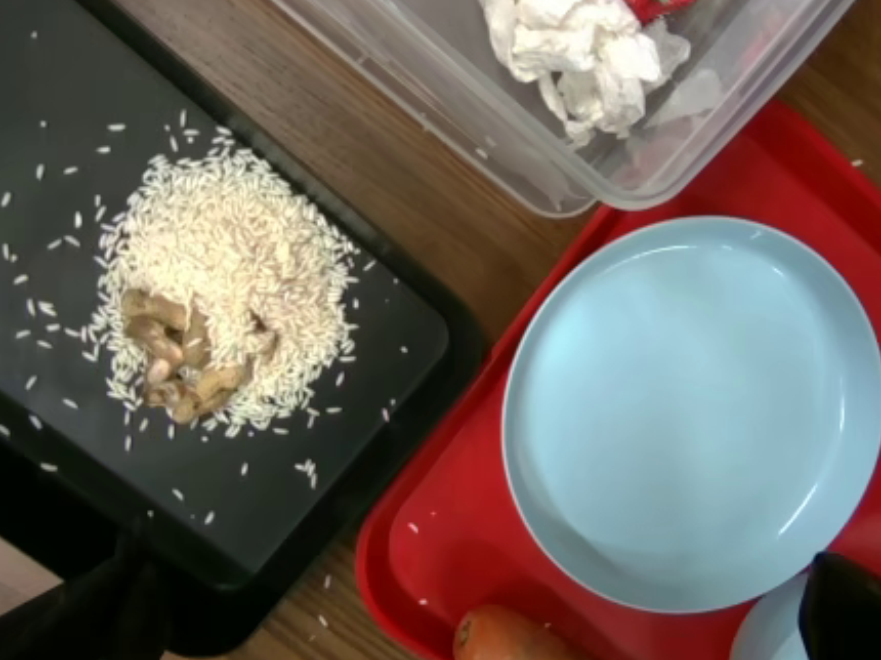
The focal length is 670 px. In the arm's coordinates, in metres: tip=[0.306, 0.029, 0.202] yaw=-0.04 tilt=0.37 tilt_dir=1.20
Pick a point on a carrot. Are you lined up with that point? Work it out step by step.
Carrot: at (513, 656)
Going straight down, the gripper lands at: (424, 376)
Error right in the image ≈ 0.038 m
Error up in the image ≈ -0.122 m
Image right, in the arm's axes = (cos(yaw), sin(yaw)) = (cos(-0.04), sin(-0.04)) = (0.999, -0.040)
Image up, in the arm's axes = (-sin(yaw), cos(yaw)) = (0.040, 0.999)
Move = error right × image right + error up × image up = 0.038 × (0.999, -0.040) + (-0.122) × (0.040, 0.999) = (0.033, -0.123) m
Goal = tip + move = (0.306, 0.029) + (0.033, -0.123) = (0.339, -0.094) m
Distance to move = √(0.033² + (-0.123)²) = 0.127 m
Lined up (within 0.02 m)? 0.127 ≥ 0.02, so no
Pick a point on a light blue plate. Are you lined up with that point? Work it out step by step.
Light blue plate: at (695, 408)
Going straight down, the gripper lands at: (424, 376)
Error right in the image ≈ 0.131 m
Error up in the image ≈ -0.017 m
Image right, in the arm's axes = (cos(yaw), sin(yaw)) = (cos(-0.04), sin(-0.04)) = (0.999, -0.040)
Image up, in the arm's axes = (-sin(yaw), cos(yaw)) = (0.040, 0.999)
Move = error right × image right + error up × image up = 0.131 × (0.999, -0.040) + (-0.017) × (0.040, 0.999) = (0.130, -0.022) m
Goal = tip + move = (0.306, 0.029) + (0.130, -0.022) = (0.436, 0.007) m
Distance to move = √(0.130² + (-0.022)²) = 0.132 m
Lined up (within 0.02 m)? 0.132 ≥ 0.02, so no
